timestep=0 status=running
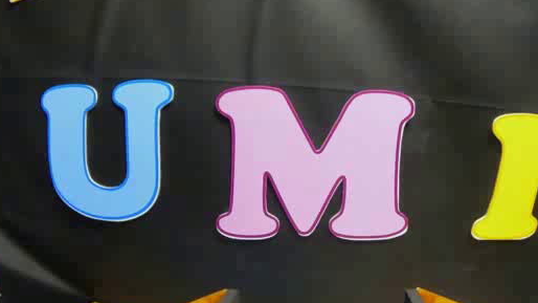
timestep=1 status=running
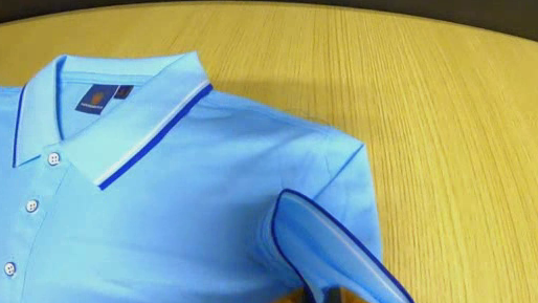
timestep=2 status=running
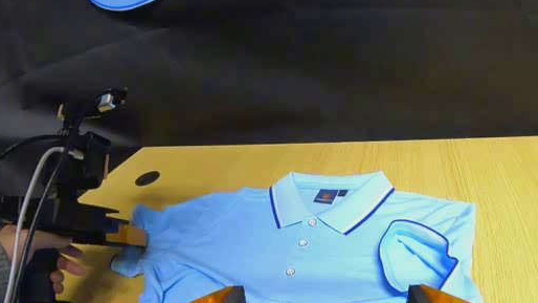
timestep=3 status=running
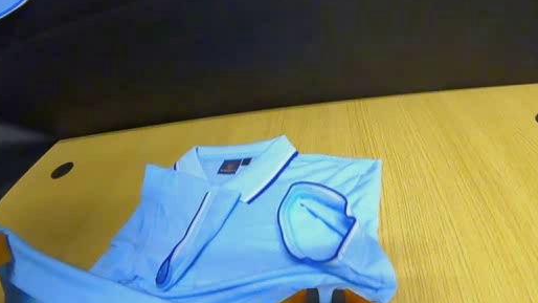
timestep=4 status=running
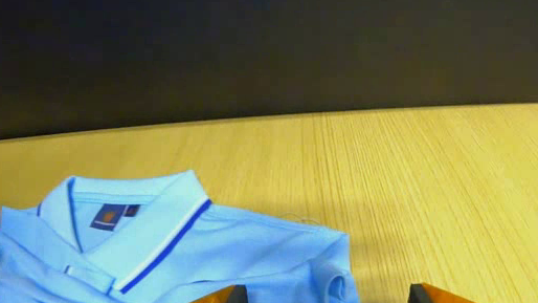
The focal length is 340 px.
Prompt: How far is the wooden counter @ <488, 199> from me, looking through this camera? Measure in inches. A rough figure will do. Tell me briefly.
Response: 9 inches, roughly.

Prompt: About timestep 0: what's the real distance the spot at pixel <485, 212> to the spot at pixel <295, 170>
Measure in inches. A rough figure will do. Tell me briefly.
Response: ~15 inches

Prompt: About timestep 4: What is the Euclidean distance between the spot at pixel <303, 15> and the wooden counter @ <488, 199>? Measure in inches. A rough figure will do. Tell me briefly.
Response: 9 inches

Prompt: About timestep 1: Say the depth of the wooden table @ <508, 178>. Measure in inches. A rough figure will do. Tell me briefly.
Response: 7 inches from the camera.

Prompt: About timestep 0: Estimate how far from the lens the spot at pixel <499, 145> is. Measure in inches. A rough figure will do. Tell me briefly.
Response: Approximately 21 inches.

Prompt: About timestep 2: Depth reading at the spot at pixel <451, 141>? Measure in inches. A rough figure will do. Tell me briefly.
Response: Somewhere near 19 inches.

